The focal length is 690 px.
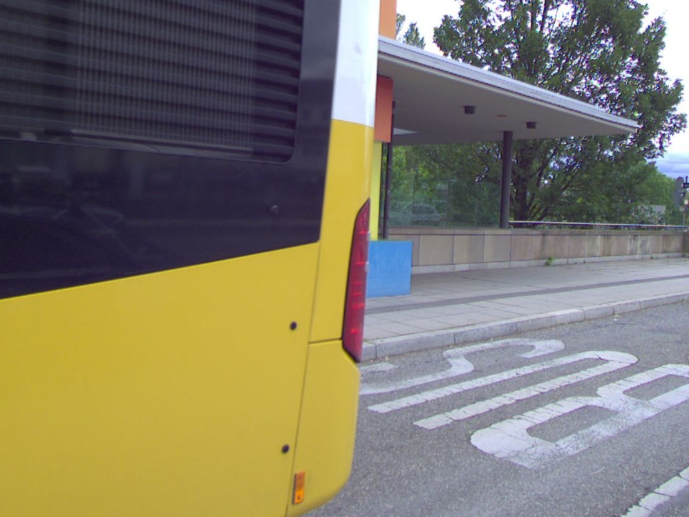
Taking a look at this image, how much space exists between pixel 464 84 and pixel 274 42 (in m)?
9.20

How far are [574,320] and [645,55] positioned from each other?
1715 centimetres

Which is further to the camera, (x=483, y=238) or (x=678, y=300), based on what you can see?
(x=483, y=238)

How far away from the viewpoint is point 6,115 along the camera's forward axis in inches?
70.3

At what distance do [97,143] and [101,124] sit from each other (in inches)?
2.3

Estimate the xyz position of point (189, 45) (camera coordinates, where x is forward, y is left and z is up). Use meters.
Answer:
(2.10, 0.48, 0.64)

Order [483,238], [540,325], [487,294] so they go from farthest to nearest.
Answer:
[483,238]
[487,294]
[540,325]

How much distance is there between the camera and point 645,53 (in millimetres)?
23152

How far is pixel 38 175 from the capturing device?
5.70 ft

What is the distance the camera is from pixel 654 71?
23241 millimetres

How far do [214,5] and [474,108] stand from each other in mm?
11252

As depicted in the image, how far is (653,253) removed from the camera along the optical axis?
22690mm

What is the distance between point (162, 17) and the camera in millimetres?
2068

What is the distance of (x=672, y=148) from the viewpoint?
1037 inches

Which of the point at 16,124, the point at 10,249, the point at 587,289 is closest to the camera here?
the point at 10,249

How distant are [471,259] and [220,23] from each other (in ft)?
43.8

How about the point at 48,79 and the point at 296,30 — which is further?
the point at 296,30

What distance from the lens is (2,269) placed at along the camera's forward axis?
1.67m

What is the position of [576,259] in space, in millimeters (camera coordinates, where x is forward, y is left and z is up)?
(18750, -6289, -8)

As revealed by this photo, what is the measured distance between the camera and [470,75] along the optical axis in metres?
10.7

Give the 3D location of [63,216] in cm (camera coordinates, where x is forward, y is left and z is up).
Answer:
(182, 75, 11)

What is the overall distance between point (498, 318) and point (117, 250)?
7057 mm

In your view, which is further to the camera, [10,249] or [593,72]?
[593,72]
